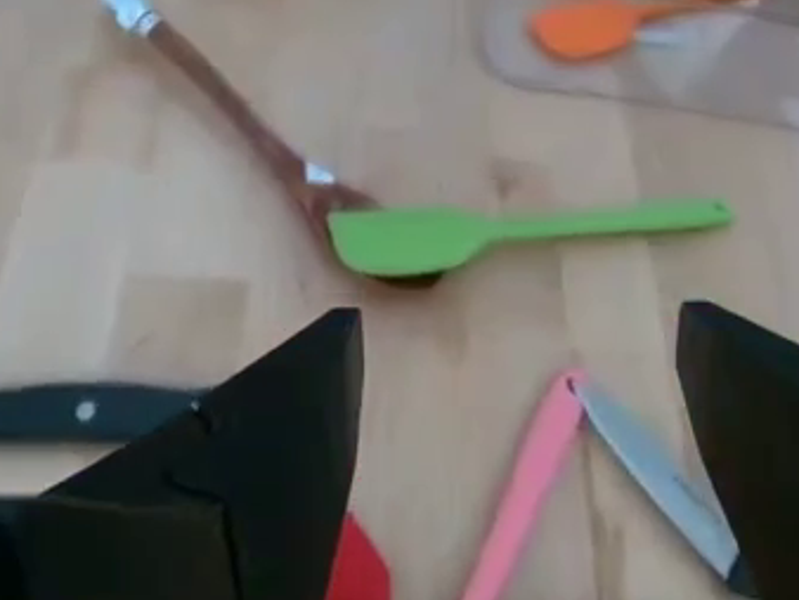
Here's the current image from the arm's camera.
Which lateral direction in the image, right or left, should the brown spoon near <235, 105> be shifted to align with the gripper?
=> right
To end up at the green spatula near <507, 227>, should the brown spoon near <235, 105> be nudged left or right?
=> right
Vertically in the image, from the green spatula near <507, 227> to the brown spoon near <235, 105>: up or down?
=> up
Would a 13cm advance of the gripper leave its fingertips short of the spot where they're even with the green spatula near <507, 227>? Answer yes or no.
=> Yes
